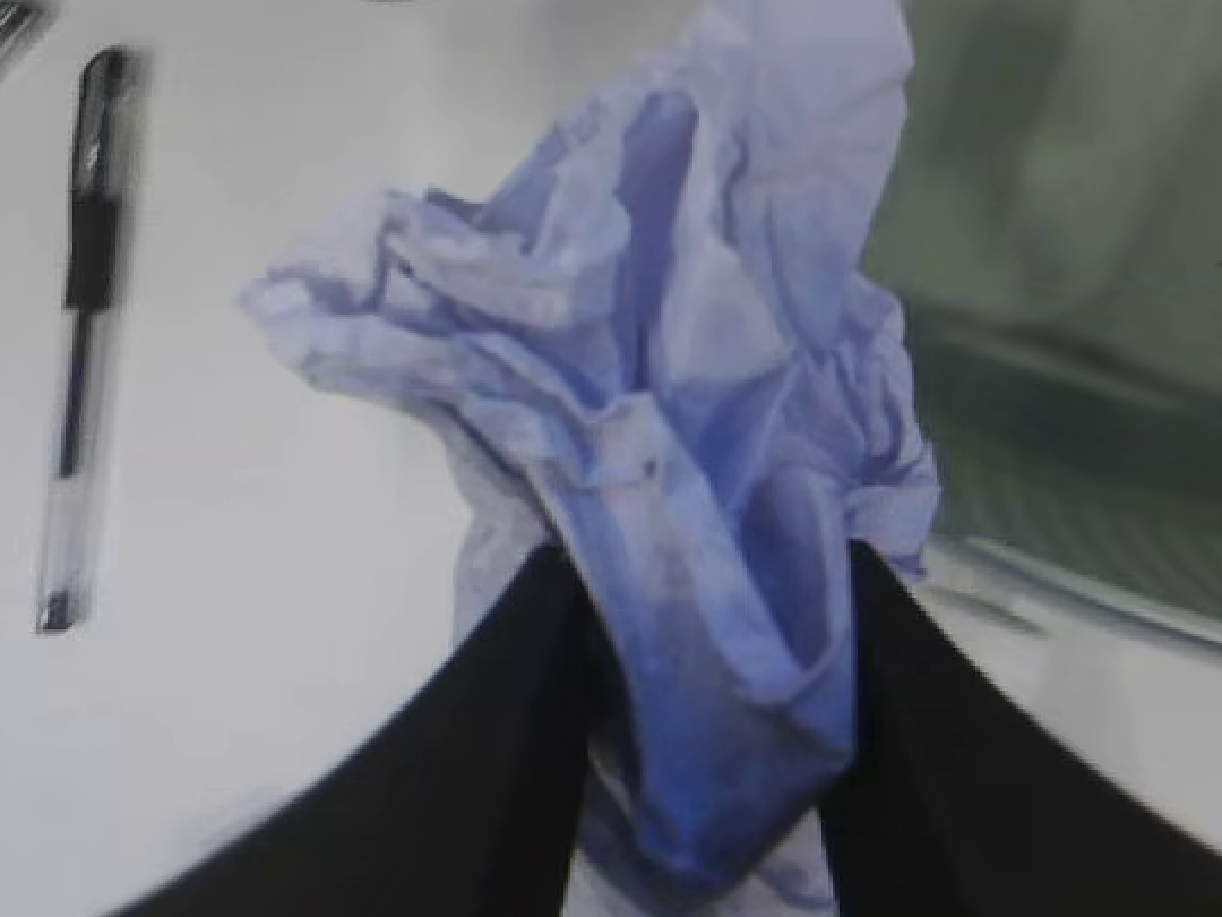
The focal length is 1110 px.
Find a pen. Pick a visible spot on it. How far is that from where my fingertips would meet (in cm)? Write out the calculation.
Where the fingertips would meet: pixel (693, 577), depth ≈ 12.1 cm
Pen: pixel (102, 116), depth ≈ 29.9 cm
Forward = object depth - fingertip depth = 29.9 - 12.1 = 17.8 cm
Right of the fingertips ≈ -15.9 cm
Down from the fingertips ≈ -8.6 cm
Straight-line distance = √(forward² + right² + down²) = √(17.8² + (-15.9)² + (-8.6)²) = 25.4 cm
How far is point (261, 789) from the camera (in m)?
0.295
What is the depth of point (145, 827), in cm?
29.8
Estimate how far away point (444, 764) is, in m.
0.077
